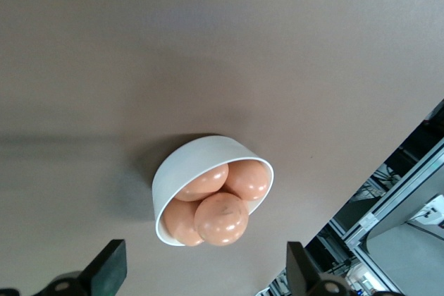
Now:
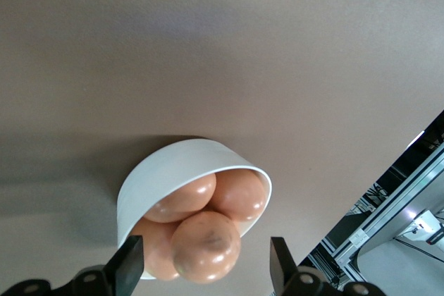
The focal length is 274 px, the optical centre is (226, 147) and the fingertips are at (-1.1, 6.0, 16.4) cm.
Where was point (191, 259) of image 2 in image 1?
[210, 227]
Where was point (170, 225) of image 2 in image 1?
[194, 203]
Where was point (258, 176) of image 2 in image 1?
[262, 165]
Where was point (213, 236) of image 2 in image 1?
[227, 210]
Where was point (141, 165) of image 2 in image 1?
[170, 158]
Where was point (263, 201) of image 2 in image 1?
[267, 184]
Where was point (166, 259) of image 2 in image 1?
[191, 229]
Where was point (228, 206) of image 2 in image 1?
[238, 188]
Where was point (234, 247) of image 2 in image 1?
[243, 219]
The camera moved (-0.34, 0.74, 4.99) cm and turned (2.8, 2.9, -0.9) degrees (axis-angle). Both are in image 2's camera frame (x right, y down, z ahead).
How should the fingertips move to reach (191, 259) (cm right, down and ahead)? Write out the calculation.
Same point in image 1: (210, 227)
Lens distortion: small
With the camera's turn undone = (210, 227) rotated by (-2.8, -2.9, 0.9) degrees = (194, 242)
Disparity in y = 242 - 259 = -17 px
Pixels from centre = 242 - 147 = 95 px
Depth = (focal length * move down - pixels from centre * move ahead) / disparity = (274 * 0.74 - 95 * 4.99) / (-17) = (202.76 - 474.05) / (-17) = -271.29 / (-17) = 16.0 cm
Right of the camera = (x - centre x) * depth / focal length = (191 - 226) * 16.0 / 274 = -2.0 cm
Down from the camera = (y - centre y) * depth / focal length = (259 - 147) * 16.0 / 274 = 6.5 cm
Offset = (right, down, depth) - fingertips = (-2.0, 6.5, 16.0) - (-1.1, 6.0, 16.4) = (-0.9, 0.5, -0.4) cm
Between the fingers? yes
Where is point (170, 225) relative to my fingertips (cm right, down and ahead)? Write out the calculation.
Same point in image 1: (194, 203)
Lens distortion: small
With the camera's turn undone = (194, 203) rotated by (-2.8, -2.9, 0.9) degrees = (178, 217)
Disparity in x = 178 - 170 = 8 px, too small to triangulate
Estimated depth ~ 18.9 cm
Right of the camera = (x - centre x) * depth / focal length = (170 - 226) * 18.9 / 274 = -3.9 cm
Down from the camera = (y - centre y) * depth / focal length = (225 - 147) * 18.9 / 274 = 5.4 cm
Offset = (right, down, depth) - fingertips = (-3.9, 5.4, 18.9) - (-1.1, 6.0, 16.4) = (-2.8, -0.6, 2.5) cm
Between the fingers? no
